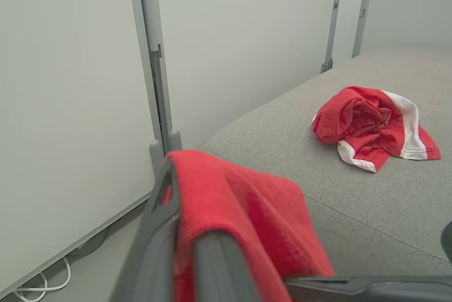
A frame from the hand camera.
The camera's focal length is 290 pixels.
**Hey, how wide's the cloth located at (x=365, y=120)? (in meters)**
Best guess: 0.164 meters.

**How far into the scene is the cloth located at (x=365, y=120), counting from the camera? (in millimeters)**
The depth is 481 millimeters.

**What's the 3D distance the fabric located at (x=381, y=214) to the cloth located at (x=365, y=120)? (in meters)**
About 0.166 meters, straight-line.

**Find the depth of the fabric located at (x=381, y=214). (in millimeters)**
Close to 390 millimeters.

